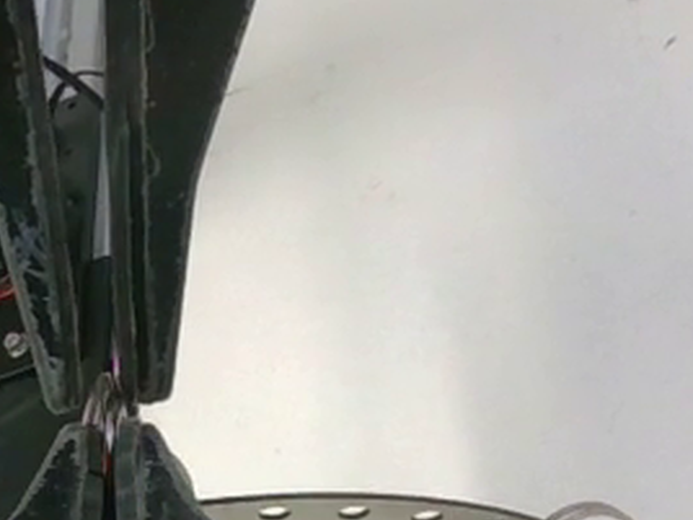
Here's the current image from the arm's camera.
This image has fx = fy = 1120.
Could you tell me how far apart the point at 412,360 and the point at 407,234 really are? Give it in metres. 0.067 m
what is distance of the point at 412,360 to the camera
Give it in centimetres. 46.6 cm
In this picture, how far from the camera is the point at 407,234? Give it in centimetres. 50.8 cm
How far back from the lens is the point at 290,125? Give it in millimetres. 581 mm
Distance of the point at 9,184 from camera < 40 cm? Yes
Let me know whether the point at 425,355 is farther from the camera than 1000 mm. No
